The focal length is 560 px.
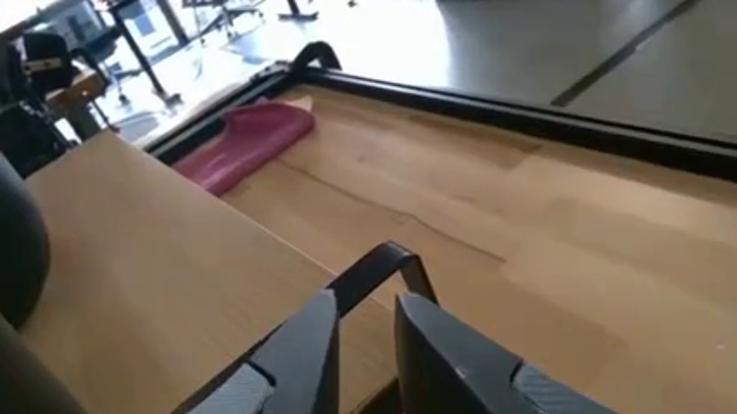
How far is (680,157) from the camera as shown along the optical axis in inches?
15.55

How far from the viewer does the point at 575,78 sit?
236.0 cm

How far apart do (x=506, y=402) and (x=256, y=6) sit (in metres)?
4.94

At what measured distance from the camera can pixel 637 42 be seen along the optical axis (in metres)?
2.42

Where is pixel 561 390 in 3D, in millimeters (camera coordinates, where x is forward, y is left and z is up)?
(69, -23, -22)

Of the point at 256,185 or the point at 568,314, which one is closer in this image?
the point at 568,314

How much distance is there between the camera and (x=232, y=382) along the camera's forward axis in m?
0.07

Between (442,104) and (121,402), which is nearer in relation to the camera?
(121,402)

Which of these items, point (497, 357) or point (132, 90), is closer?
point (497, 357)

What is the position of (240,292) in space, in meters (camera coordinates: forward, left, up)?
(0.202, 0.047, -0.031)

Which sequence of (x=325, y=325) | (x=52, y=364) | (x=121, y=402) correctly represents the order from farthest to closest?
(x=52, y=364) → (x=121, y=402) → (x=325, y=325)

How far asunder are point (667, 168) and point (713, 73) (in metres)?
1.98

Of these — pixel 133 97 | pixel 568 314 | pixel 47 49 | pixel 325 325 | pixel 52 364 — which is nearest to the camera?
pixel 325 325

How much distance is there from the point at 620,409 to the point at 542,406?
245 mm

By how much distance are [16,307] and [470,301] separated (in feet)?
0.84

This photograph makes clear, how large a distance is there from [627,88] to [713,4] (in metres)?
0.70

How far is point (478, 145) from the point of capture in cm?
51.4

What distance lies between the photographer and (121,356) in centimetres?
19.6

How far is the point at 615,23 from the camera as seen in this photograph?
2.64m

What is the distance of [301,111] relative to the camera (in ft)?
2.27

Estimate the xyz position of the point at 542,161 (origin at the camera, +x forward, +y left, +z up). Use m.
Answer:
(0.459, -0.138, 0.036)

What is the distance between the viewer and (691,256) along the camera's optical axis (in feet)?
1.10

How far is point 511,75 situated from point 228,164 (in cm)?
215.0
